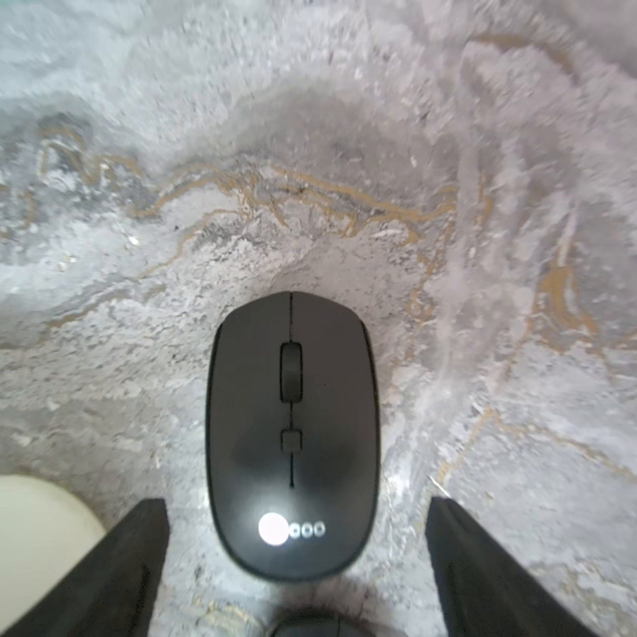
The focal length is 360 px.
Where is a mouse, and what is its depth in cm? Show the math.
Pixel: (294, 428)
Opposite edges: (206, 437), (378, 435)
Size in pixels = sqrt((378 - 206)**2 + (437 - 435)**2) = 172 px
True size ~ 5.7 cm
Depth = focal length * true size / size in pixels = 360 * 5.7 / 172 = 11.9 cm
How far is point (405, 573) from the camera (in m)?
0.149
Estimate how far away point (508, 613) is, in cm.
6.1
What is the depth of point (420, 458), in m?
0.142
